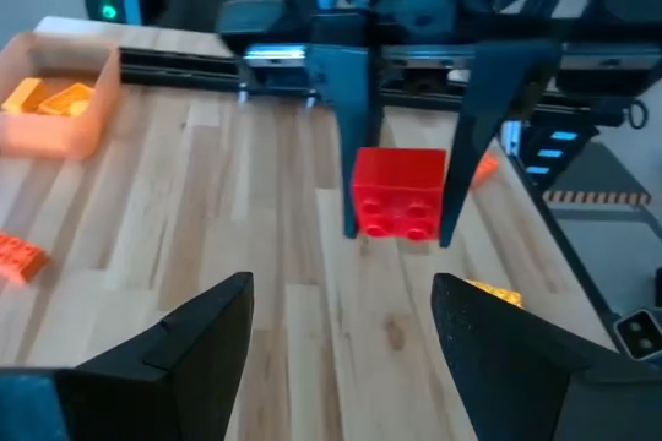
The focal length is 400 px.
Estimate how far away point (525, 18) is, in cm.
15.4
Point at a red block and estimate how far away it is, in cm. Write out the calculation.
Location: (400, 173)
Edge pixels: (352, 190), (442, 196)
Span in the image = sqrt((442 - 352)^2 + (196 - 190)^2) = 90 px
Physical span: about 3.2 cm
Distance = focal length * physical span / span in the image = 400 * 3.2 / 90 = 14.2 cm
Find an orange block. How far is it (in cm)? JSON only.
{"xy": [12, 257], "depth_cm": 36.4}
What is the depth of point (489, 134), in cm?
16.0
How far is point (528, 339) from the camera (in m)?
0.069
